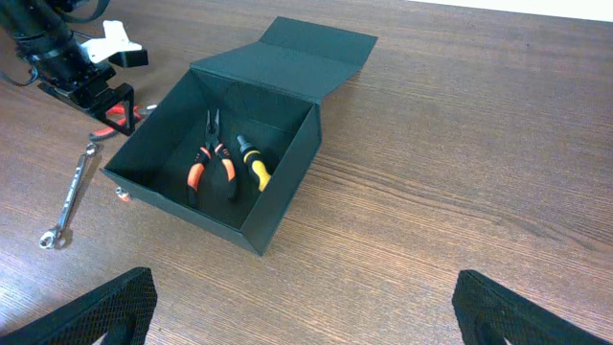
On a centred gripper, which side is a bumper pad against the orange-and-black pliers @ <214, 147> least needed, left or right?
Answer:
Right
After mirroring the image top-to-bottom, on which side of the gripper, right or left, would the screwdriver @ <252, 156> sit?
Answer:
Left
